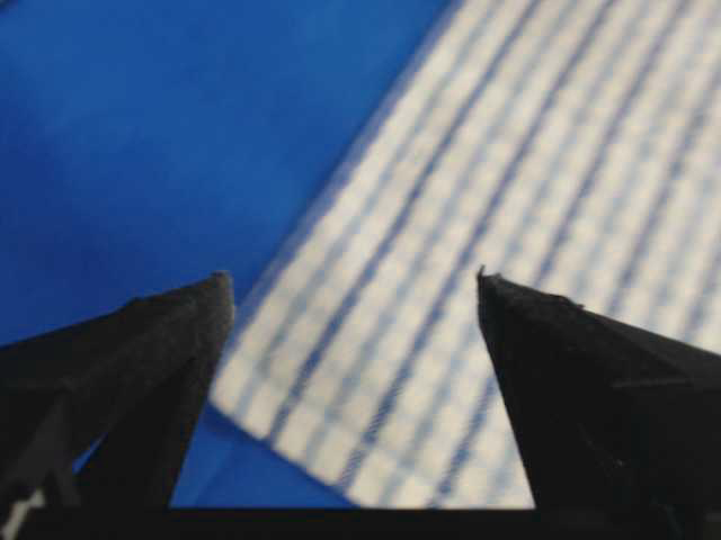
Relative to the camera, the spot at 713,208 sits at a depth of 25.1 cm.
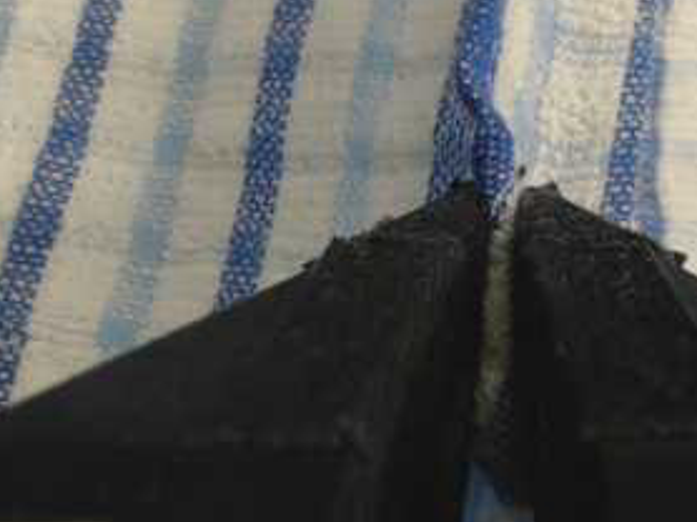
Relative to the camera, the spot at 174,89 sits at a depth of 22.0 cm.
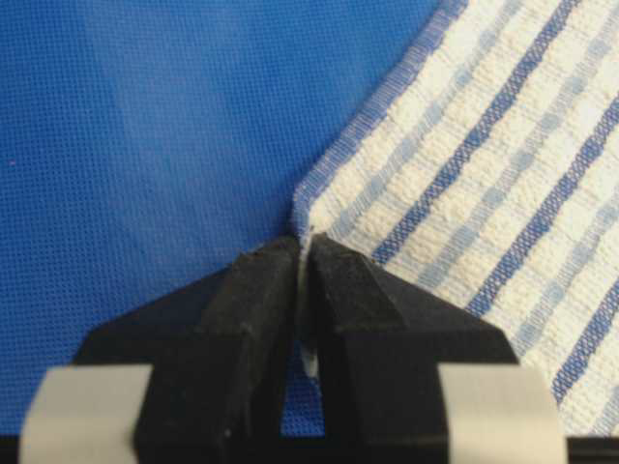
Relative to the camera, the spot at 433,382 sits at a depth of 6.9 cm.
